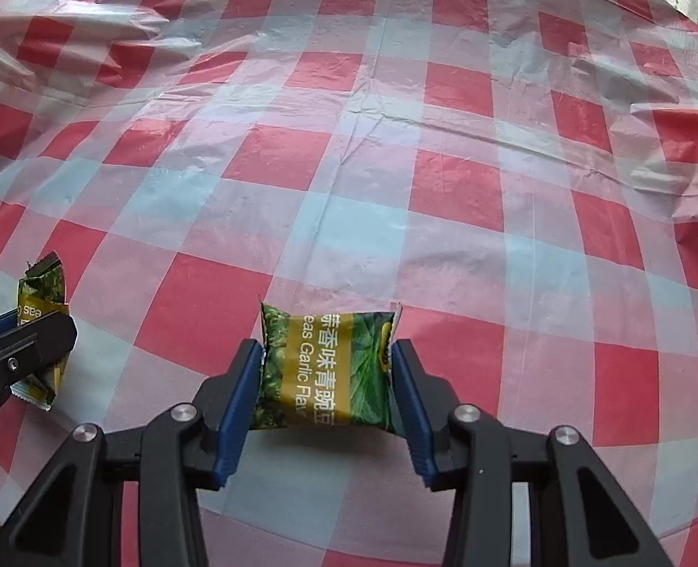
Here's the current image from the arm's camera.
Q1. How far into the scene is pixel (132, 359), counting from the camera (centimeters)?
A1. 13.8 cm

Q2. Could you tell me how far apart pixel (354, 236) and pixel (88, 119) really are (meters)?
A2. 0.288 m

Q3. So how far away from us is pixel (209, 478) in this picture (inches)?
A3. 2.6 in

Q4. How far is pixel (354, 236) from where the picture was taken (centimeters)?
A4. 17.3 cm

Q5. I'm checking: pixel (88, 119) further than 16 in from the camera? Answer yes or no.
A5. No

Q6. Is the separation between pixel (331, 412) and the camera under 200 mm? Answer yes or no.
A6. Yes

